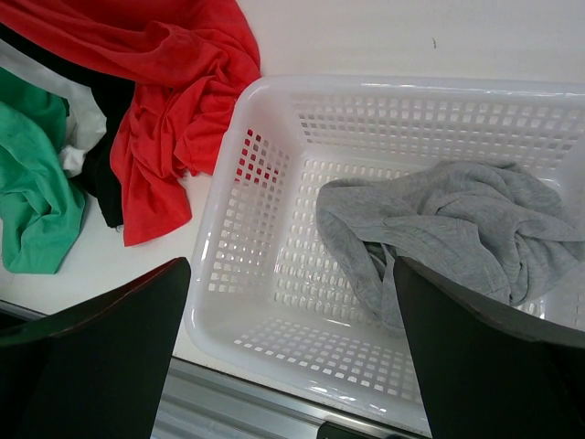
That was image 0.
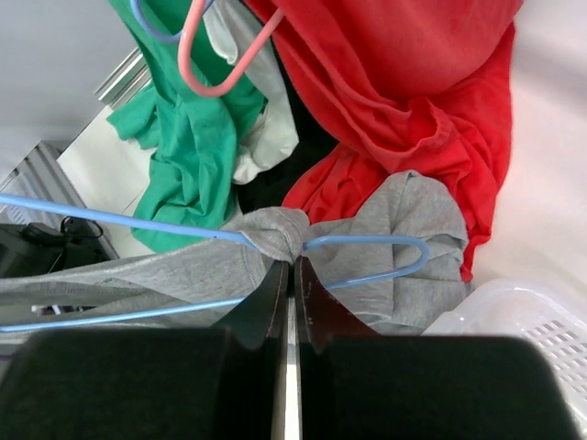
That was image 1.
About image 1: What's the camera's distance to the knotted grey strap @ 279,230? 14.7 centimeters.
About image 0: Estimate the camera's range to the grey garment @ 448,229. 28.8 centimeters.
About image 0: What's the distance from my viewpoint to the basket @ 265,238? 39.1 centimeters.
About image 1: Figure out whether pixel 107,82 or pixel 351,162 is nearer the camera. Pixel 351,162.
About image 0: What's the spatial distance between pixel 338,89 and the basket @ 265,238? 17.0 centimeters.
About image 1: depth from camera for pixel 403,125 29.8 centimeters.
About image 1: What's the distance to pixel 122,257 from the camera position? 52.4 centimeters.
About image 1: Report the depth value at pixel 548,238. 35.4 centimeters.
